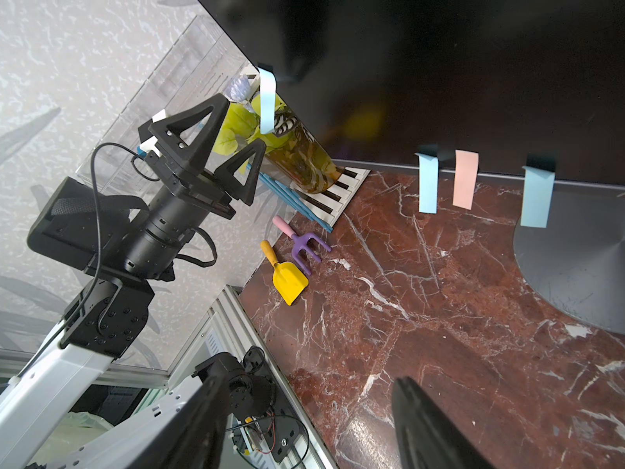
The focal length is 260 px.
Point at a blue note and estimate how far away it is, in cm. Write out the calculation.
Pixel: (428, 182)
Edges: (427, 155), (429, 213)
Size in pixels = √((429 - 427)² + (213 - 155)²) = 58 px
Actual size ≈ 6.4 cm
Depth = focal length × actual size / size in pixels = 260 × 6.4 / 58 = 28.7 cm
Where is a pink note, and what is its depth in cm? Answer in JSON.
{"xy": [465, 178], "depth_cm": 27.1}
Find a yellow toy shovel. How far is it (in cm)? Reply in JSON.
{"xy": [288, 280], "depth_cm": 59.1}
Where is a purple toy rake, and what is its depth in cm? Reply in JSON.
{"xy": [305, 247], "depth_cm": 60.1}
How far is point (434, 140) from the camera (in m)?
0.25
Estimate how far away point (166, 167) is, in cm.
26.6
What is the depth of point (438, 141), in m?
0.25
